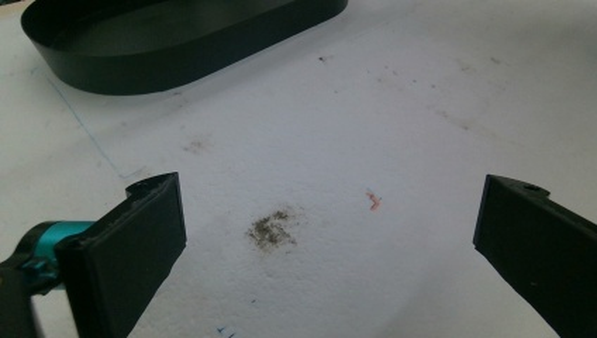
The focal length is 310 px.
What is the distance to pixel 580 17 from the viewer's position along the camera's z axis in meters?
0.319

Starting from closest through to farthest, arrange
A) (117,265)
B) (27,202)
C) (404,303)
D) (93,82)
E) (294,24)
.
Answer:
(117,265) → (404,303) → (27,202) → (93,82) → (294,24)

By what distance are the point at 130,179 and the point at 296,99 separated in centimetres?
11.8

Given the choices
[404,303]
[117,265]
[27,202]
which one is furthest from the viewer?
[27,202]

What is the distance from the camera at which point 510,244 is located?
0.081 meters

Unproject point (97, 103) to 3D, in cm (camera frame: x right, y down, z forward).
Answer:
(-13.8, -4.5, 20.8)

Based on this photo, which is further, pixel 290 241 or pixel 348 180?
pixel 348 180

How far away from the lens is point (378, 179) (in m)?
0.174

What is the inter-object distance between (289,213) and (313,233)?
0.054 feet

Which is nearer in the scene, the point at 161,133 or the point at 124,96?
the point at 161,133

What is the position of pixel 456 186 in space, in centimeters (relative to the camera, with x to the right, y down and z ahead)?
(8.9, 1.0, 17.2)

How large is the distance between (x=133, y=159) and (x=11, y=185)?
0.062m

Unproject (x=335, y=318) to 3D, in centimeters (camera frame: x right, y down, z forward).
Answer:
(1.5, 6.2, 12.6)

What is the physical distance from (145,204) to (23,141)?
0.567 ft

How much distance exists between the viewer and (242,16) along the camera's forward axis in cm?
29.1

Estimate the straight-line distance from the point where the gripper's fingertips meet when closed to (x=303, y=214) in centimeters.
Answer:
4.8

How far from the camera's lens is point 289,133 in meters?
0.195

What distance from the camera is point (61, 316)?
11.2 cm

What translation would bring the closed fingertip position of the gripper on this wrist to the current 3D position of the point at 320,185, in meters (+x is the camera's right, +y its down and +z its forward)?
(0.002, 0.001, 0.057)

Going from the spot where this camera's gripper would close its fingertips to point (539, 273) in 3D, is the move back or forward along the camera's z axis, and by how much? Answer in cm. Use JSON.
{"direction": "back", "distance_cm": 4.2}

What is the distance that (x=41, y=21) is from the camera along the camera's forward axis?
9.31 inches

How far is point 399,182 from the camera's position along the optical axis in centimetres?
17.3

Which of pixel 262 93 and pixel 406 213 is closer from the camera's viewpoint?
pixel 406 213

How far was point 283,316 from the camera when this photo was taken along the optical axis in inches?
4.99

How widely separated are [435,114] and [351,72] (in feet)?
0.237

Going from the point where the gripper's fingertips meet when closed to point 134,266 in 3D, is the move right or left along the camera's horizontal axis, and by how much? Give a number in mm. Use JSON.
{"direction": "left", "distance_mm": 47}
